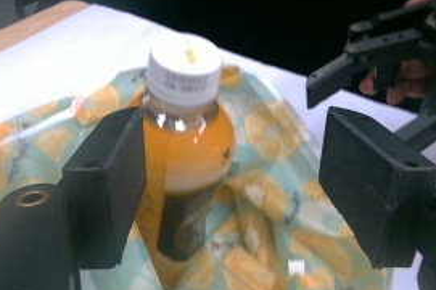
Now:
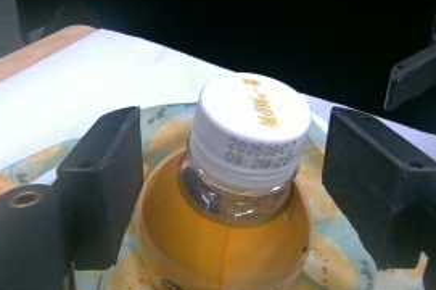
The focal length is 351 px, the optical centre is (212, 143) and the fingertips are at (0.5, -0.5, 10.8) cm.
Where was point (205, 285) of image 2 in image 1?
[156, 173]
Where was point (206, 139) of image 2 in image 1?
[155, 74]
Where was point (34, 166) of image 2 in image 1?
[37, 118]
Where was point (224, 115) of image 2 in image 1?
[164, 58]
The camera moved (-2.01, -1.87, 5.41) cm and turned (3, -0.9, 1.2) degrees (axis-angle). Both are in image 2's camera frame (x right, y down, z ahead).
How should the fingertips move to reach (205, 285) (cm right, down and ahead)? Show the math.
In image 1: (156, 173)
Lens distortion: small
Without the rotation = (156, 173) rotated by (-3, 0.9, -1.2) degrees = (162, 193)
Shift in y = 193 − 285 = -92 px
Pixels from centre = 193 − 143 = 50 px
Depth = (focal length × move down − pixels from centre × move ahead) ÷ shift = (351 × (-1.87) − 50 × 5.41) ÷ (-92) = (-656.37 − 270.5) ÷ (-92) = -926.87 ÷ (-92) = 10.1 cm
Right of the camera = (x − centre x) × depth ÷ focal length = (205 − 212) × 10.1 ÷ 351 = -0.2 cm
Down from the camera = (y − centre y) × depth ÷ focal length = (285 − 143) × 10.1 ÷ 351 = 4.1 cm
From the fingertips = (right, down, depth) − fingertips = (-0.2, 4.1, 10.1) − (0.5, -0.5, 10.8) = (-0.7, 4.6, -0.7) cm
Would the fingertips close on that exact spot? no
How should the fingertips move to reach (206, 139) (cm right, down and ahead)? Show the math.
In image 1: (155, 74)
Lens distortion: small
Without the rotation = (155, 74) rotated by (-3, 0.9, -1.2) degrees = (160, 94)
Shift in x = 160 − 206 = -46 px
Pixels from centre = 160 − 212 = -52 px
Depth = (focal length × move right − pixels from centre × move ahead) ÷ shift = (351 × (-2.01) − (-52) × 5.41) ÷ (-46) = (-705.51 − (-281.32)) ÷ (-46) = -424.19 ÷ (-46) = 9.2 cm
Right of the camera = (x − centre x) × depth ÷ focal length = (206 − 212) × 9.2 ÷ 351 = -0.2 cm
Down from the camera = (y − centre y) × depth ÷ focal length = (139 − 143) × 9.2 ÷ 351 = -0.1 cm
From the fingertips = (right, down, depth) − fingertips = (-0.2, -0.1, 9.2) − (0.5, -0.5, 10.8) = (-0.7, 0.4, -1.6) cm
Would the fingertips close on that exact spot? yes
